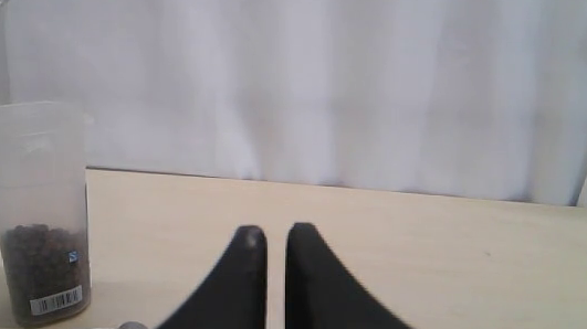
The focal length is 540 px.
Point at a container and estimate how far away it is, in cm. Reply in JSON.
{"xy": [31, 141], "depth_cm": 37.3}
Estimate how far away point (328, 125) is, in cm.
65.9
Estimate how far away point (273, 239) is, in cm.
57.4
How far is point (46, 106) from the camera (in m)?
0.411
